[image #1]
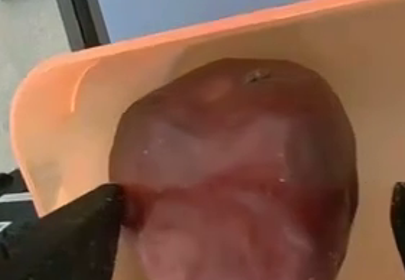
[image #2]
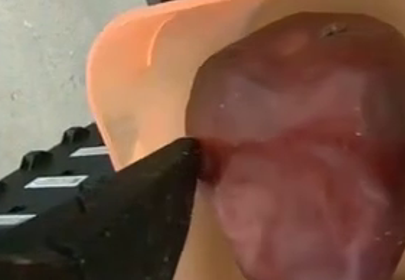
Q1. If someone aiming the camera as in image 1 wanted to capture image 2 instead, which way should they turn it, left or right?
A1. Left

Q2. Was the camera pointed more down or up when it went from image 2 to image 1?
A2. Up

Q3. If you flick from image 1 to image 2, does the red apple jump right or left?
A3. Right

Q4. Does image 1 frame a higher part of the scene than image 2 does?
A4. Yes

